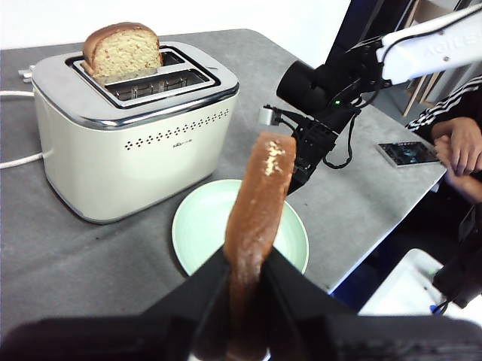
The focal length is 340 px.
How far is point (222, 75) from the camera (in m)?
0.491
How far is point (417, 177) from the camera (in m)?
0.781
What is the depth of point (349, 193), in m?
0.671
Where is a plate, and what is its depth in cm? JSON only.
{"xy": [199, 222], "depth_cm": 51.0}
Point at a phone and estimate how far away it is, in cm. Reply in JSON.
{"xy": [402, 153], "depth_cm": 82.8}
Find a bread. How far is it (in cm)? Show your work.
Pixel: (253, 222)
Opposite edges: (225, 242), (271, 249)
Span in pixels = sqrt((271 - 225)**2 + (249 - 242)**2) = 47 px
Physical span ~ 1.5 cm
Depth = focal length * physical span / span in pixels = 340 * 1.5 / 47 = 10.9 cm
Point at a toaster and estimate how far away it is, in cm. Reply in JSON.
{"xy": [129, 142], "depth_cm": 38.4}
